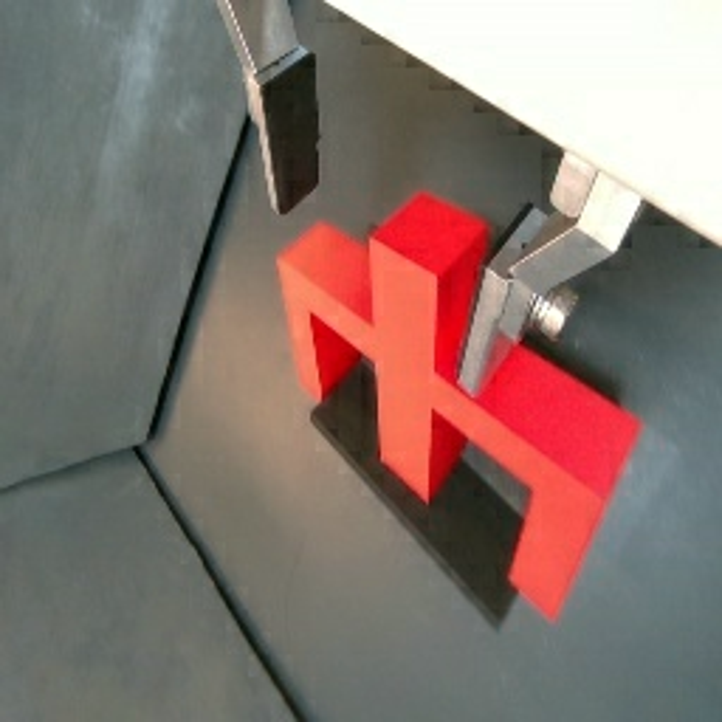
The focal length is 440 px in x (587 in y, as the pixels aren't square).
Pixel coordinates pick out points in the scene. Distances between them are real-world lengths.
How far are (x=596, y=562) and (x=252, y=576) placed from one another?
0.730ft

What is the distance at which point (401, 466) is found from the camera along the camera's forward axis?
0.700 feet

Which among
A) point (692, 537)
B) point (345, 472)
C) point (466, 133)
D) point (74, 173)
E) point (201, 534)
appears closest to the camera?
point (692, 537)

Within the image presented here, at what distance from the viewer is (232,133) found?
0.302 metres

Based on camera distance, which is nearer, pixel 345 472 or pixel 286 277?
pixel 286 277

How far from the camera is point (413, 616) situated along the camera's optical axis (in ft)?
0.821

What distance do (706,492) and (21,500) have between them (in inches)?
18.21

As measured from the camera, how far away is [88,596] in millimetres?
325

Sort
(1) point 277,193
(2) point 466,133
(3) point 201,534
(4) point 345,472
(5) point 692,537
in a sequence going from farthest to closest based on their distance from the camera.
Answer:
(3) point 201,534 > (4) point 345,472 > (2) point 466,133 > (5) point 692,537 > (1) point 277,193

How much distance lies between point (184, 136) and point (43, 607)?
27.8cm

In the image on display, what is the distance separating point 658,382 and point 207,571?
30.9cm

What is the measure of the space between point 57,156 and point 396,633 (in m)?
0.321

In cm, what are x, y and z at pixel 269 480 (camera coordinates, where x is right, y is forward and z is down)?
(-5.8, 30.6, 6.3)

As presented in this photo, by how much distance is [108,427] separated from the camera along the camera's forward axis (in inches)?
14.00

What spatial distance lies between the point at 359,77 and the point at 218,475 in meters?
0.231

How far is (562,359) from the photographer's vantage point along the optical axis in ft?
0.685

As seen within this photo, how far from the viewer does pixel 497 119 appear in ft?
0.731

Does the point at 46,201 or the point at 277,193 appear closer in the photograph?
the point at 277,193

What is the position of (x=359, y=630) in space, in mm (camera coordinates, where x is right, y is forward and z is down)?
(4, 269, 125)

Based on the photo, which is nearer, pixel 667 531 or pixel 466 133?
pixel 667 531

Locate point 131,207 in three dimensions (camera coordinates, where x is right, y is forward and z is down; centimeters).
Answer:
(-15.7, 31.0, -8.1)

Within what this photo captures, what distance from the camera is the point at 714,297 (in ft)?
0.585

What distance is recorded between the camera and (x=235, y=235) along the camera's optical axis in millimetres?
319
